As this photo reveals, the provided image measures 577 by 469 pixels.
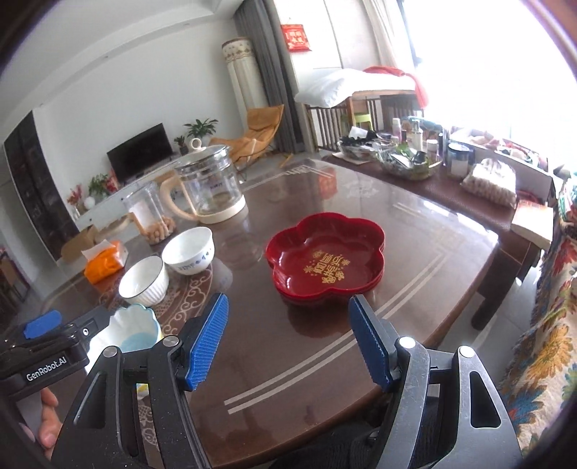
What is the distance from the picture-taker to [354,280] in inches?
11.53

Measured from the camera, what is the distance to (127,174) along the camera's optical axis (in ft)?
7.486

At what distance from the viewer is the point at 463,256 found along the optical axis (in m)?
0.284

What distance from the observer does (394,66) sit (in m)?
2.036

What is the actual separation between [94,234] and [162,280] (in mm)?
2865

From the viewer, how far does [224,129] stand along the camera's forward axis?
8.663ft

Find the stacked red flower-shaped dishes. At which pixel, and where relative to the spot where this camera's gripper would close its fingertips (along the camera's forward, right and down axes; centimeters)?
[326, 262], offset (20.5, 6.2, -0.1)

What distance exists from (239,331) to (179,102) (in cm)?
299.2

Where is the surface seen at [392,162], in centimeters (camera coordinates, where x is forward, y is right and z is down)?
(66.2, 36.5, -25.9)

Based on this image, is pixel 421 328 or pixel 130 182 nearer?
pixel 421 328

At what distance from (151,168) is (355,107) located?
2637mm

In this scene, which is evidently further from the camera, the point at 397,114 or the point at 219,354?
the point at 397,114

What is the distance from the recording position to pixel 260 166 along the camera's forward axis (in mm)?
2381

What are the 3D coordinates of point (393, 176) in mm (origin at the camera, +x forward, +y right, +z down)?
(684, 372, -214)

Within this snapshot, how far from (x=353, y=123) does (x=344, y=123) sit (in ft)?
0.852

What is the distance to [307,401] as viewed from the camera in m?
0.194

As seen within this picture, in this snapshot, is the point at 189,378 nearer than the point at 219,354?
Yes

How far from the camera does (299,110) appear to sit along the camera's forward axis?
2238 millimetres
